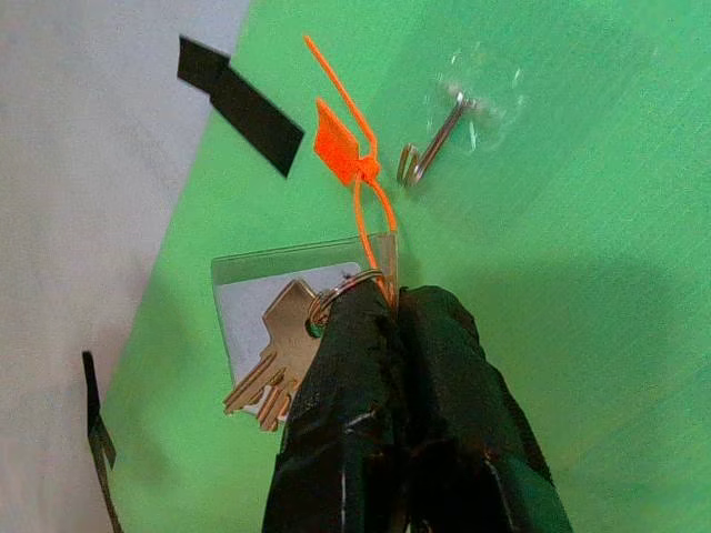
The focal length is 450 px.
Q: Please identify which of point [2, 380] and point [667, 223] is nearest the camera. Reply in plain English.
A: Between point [2, 380] and point [667, 223], the one more in the foreground is point [667, 223].
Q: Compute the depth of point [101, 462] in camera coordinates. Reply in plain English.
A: The camera sees point [101, 462] at a depth of 26.5 cm.
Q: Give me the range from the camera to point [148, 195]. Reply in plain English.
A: The camera is separated from point [148, 195] by 21.1 cm.
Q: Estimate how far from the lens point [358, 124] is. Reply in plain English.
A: In camera coordinates, point [358, 124] has a depth of 13.0 cm.
